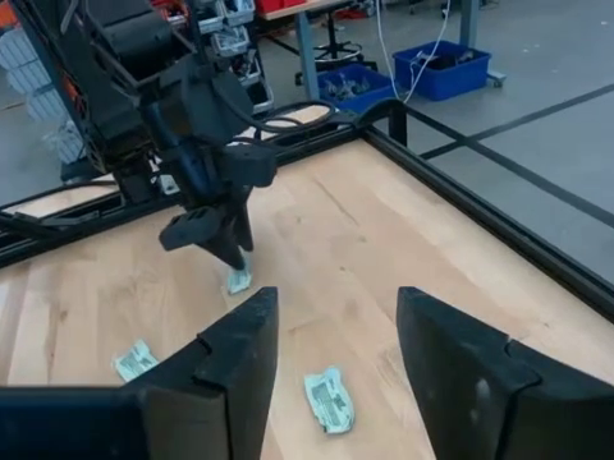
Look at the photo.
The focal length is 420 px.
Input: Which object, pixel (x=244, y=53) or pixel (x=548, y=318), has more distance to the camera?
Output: Pixel (x=244, y=53).
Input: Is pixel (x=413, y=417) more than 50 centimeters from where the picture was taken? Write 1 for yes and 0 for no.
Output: 0
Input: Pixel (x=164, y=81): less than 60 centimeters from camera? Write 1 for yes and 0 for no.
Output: 1
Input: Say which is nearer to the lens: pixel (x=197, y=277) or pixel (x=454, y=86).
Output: Pixel (x=197, y=277).
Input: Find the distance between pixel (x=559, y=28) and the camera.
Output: 326 centimeters.
